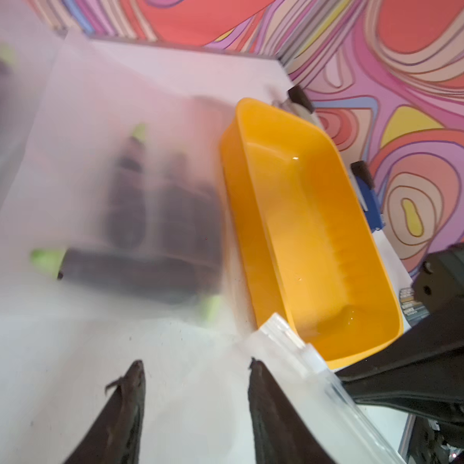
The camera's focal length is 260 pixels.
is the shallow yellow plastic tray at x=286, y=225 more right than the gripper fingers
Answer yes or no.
yes
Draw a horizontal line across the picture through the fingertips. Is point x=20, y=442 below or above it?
below
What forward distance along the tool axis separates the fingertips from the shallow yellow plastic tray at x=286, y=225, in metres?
0.329
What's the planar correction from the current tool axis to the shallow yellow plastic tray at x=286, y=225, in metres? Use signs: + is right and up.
[0.153, -0.106]
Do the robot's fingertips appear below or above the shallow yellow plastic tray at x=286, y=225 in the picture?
below
